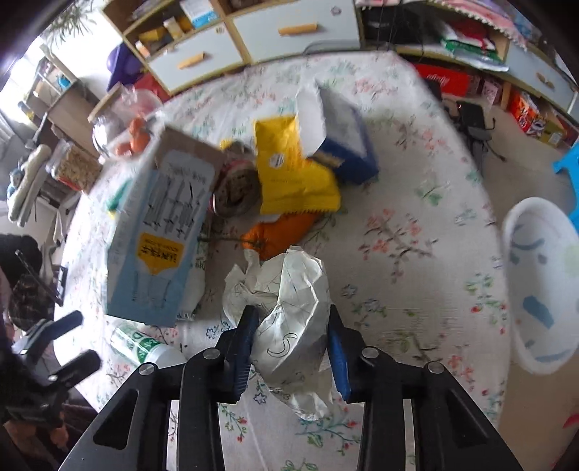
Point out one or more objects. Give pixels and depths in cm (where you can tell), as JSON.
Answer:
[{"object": "yellow packet", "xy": [293, 170], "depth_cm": 17.1}, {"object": "bottle", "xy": [144, 347], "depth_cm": 14.2}, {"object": "crumpled white paper", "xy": [289, 308], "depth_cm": 10.2}, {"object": "carton", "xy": [159, 232], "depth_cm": 11.1}, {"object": "white trash bin", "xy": [539, 286]}]

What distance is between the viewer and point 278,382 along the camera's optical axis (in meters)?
0.098

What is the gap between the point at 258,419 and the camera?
0.132 meters

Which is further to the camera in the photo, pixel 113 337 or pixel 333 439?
pixel 113 337

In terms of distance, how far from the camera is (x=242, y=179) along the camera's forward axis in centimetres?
16.5

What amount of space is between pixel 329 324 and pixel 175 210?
0.339ft

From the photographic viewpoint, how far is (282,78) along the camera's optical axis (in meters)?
0.250

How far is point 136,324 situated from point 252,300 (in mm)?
167

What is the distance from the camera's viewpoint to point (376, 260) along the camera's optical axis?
148mm

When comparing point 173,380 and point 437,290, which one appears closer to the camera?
point 173,380

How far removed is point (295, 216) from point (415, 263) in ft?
0.304

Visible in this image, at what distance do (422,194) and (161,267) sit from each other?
0.634 ft

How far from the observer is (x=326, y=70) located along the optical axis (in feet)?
0.767

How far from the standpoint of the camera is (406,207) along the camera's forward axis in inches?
6.00

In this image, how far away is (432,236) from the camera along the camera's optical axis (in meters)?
0.140

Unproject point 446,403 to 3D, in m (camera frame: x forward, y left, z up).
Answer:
(0.050, -0.054, -0.051)

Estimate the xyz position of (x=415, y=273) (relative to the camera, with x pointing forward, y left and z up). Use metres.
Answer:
(0.137, -0.087, -0.012)
